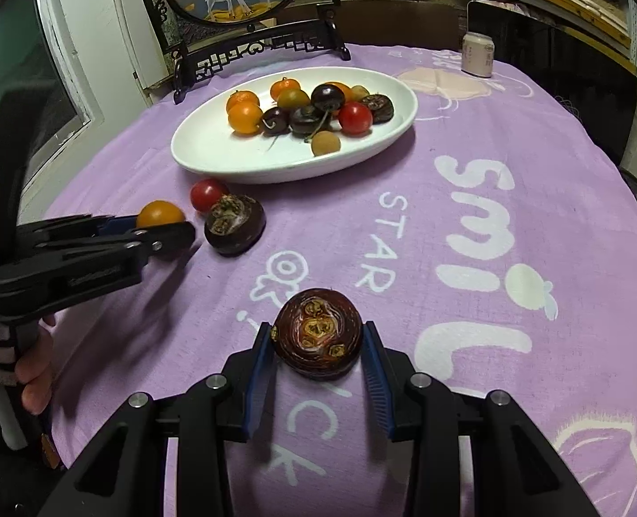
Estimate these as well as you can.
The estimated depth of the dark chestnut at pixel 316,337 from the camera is 10.6 centimeters.
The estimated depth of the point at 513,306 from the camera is 12.5 centimeters.
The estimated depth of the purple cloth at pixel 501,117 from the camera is 25.0 centimeters.
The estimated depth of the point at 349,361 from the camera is 10.7 centimeters.
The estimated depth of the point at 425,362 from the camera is 11.9 centimeters.
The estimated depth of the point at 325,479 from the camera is 9.0 centimeters.
